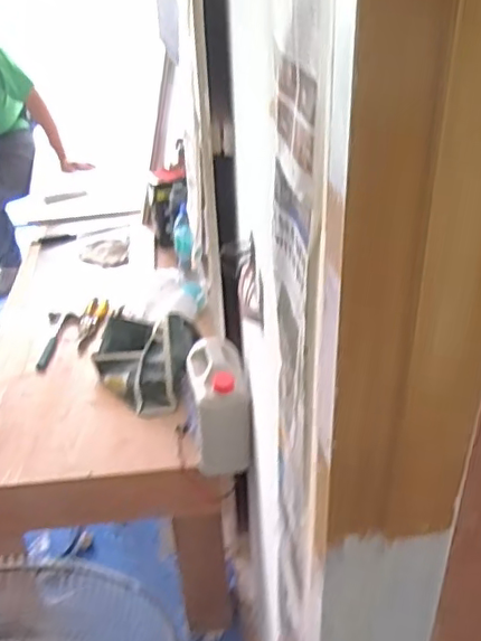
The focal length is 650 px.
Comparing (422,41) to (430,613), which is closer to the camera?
(422,41)

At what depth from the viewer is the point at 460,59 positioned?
0.297 m

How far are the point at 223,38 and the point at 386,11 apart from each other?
0.896 meters

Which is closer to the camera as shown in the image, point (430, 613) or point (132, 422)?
point (430, 613)

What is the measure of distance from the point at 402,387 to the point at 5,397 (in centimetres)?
134.3

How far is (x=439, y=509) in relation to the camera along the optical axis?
0.484 m

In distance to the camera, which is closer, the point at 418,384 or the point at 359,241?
the point at 359,241

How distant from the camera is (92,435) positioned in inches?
57.55

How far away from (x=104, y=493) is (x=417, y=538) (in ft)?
3.341

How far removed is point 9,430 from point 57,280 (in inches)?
25.47

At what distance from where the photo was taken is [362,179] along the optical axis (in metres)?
0.336

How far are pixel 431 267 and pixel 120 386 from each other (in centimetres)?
125.9

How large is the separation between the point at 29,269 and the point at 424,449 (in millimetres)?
1853

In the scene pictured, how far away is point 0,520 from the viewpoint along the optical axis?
55.40 inches

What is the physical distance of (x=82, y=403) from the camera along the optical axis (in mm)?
1550

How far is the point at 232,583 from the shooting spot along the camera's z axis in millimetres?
1844

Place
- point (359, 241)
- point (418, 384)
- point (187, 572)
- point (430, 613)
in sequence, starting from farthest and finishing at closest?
point (187, 572), point (430, 613), point (418, 384), point (359, 241)

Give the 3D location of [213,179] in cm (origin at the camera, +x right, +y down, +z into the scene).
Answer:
(-5.5, -28.5, 129.6)

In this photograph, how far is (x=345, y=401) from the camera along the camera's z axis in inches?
16.76

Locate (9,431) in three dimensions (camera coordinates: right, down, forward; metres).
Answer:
(-0.514, 0.246, 1.470)

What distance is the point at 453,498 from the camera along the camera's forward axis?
1.564 feet

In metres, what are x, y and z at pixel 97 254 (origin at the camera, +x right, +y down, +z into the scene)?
(-0.468, -0.218, 2.135)

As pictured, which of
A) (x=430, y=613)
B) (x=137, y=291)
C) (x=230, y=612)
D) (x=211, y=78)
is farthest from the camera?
(x=137, y=291)
